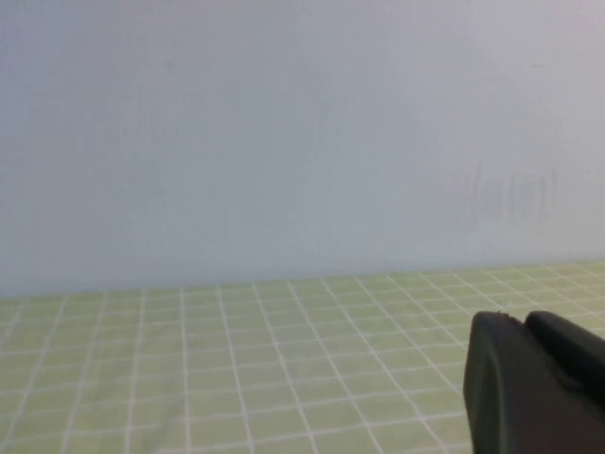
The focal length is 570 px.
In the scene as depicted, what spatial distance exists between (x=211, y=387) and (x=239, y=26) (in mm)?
480

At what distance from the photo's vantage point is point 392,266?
94.2cm

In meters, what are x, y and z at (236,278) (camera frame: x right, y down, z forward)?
(-0.098, 0.069, 0.896)

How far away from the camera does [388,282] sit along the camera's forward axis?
90.2 cm

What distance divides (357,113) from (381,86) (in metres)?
0.052

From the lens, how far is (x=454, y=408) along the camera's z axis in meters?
0.560

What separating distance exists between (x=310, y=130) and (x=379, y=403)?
0.428 metres

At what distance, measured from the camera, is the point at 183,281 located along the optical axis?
2.887ft

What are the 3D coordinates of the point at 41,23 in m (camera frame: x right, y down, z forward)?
(-0.329, -0.271, 0.736)

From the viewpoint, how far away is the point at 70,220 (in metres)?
0.817

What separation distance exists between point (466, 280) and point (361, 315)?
0.222 metres

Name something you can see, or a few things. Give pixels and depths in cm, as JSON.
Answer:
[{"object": "plain pale wall", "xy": [284, 143], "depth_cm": 84.4}]

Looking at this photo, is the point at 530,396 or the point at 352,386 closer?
the point at 530,396

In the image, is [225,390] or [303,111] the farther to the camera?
[303,111]

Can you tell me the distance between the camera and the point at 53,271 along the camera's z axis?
83.4cm

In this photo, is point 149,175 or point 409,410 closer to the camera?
point 409,410

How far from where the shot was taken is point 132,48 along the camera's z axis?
765 mm

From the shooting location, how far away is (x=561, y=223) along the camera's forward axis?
0.978 meters
